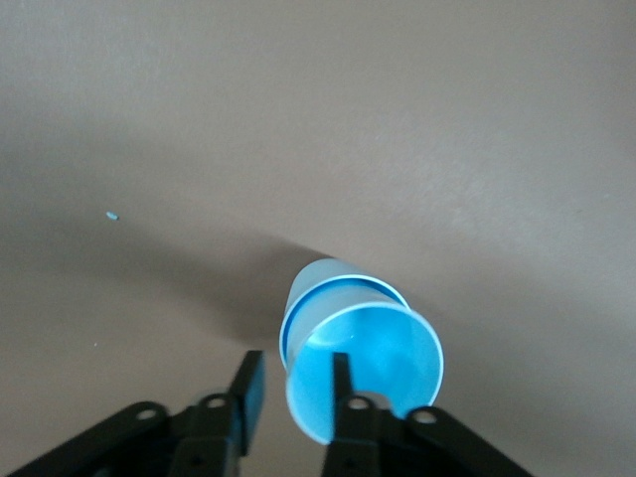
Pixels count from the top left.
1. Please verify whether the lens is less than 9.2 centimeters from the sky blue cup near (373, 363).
No
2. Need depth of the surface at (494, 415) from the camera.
32.8 centimeters
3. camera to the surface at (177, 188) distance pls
26.3 centimeters
